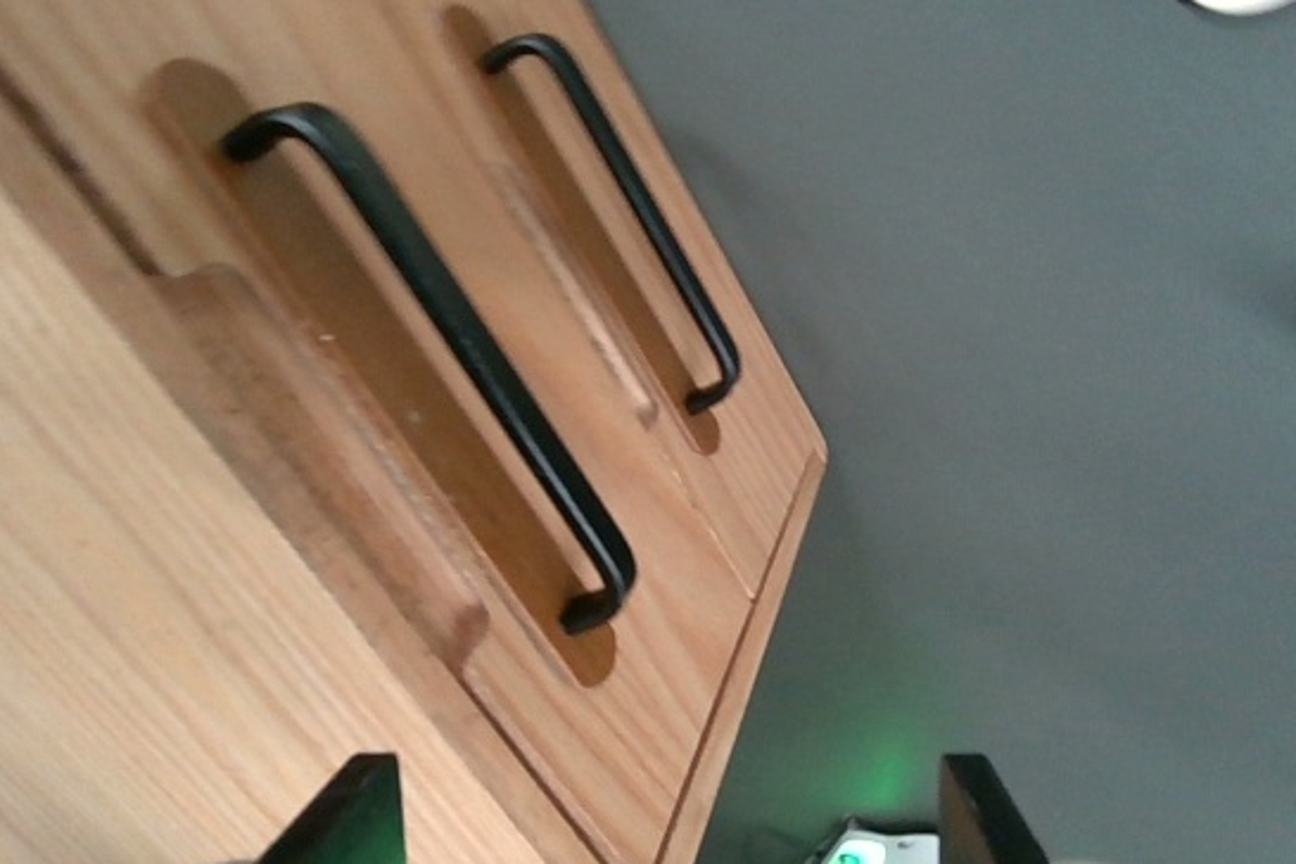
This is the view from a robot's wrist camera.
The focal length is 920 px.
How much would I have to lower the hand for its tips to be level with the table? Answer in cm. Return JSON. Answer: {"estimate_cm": 38.0}
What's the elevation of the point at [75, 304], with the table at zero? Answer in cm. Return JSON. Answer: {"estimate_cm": 33.8}
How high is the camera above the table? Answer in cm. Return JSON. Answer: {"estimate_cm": 47.7}
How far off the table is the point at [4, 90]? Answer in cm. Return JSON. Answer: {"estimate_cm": 32.2}
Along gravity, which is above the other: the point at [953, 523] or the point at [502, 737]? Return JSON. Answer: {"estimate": "point at [502, 737]"}
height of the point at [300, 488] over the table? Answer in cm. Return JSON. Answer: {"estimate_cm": 32.7}
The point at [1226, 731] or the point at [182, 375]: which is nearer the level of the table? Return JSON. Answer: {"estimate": "point at [1226, 731]"}
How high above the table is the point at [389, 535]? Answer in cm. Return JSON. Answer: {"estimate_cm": 31.2}
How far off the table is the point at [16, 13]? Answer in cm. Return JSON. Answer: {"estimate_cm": 30.6}
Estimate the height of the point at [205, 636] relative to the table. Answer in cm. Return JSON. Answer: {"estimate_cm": 34.0}
